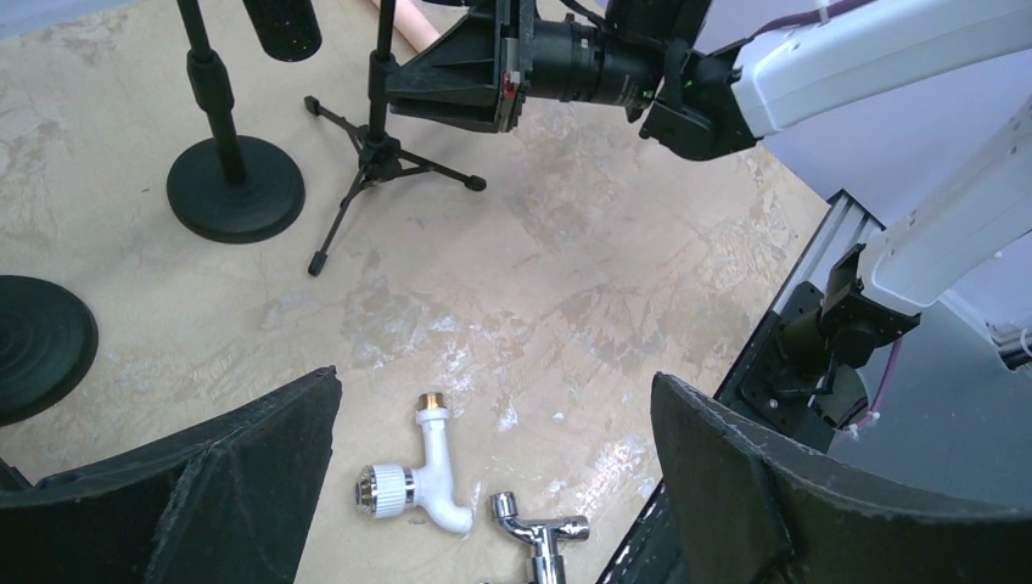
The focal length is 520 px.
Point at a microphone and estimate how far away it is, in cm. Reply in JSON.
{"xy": [302, 43], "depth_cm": 33.1}
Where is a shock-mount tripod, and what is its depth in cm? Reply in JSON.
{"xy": [381, 155], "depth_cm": 46.3}
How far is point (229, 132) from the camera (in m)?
0.40
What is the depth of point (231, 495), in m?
0.09
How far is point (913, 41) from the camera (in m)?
0.31
